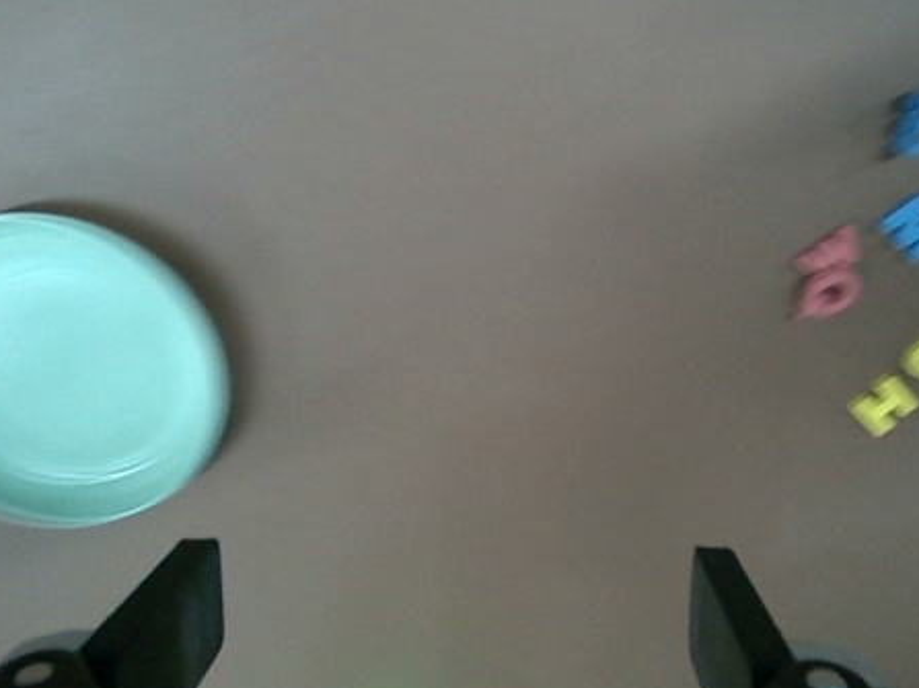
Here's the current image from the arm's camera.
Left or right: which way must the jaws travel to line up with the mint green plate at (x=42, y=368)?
left

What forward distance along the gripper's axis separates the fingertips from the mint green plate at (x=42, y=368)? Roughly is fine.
approximately 31 cm

